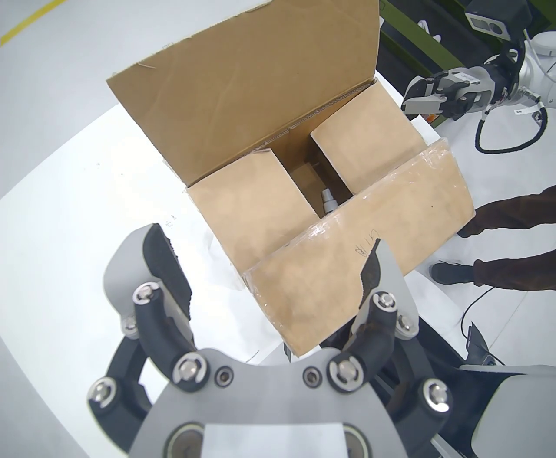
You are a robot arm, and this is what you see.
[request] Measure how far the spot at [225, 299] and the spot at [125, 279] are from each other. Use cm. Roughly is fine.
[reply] Best guess: 32 cm.
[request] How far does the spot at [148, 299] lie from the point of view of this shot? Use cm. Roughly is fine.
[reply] 8 cm.
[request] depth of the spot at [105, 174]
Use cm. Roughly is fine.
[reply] I'd say 40 cm.
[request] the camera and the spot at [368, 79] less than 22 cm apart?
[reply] Nope
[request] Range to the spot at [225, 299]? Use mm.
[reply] Roughly 377 mm from the viewpoint.
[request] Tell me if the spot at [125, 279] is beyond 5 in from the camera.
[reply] Nope
